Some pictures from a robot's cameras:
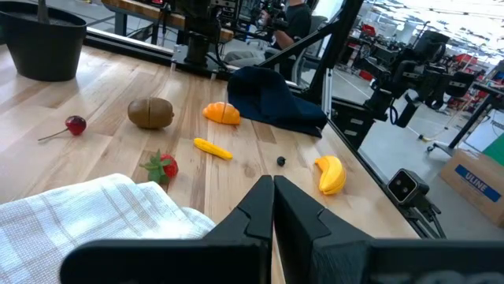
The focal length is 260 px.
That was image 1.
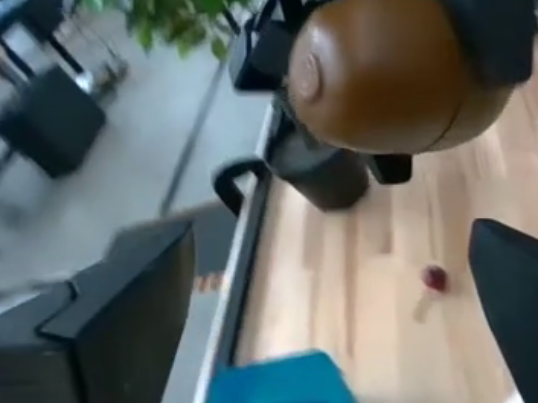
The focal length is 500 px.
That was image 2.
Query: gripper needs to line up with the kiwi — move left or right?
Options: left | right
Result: right
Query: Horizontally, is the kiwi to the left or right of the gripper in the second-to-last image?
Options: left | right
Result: left
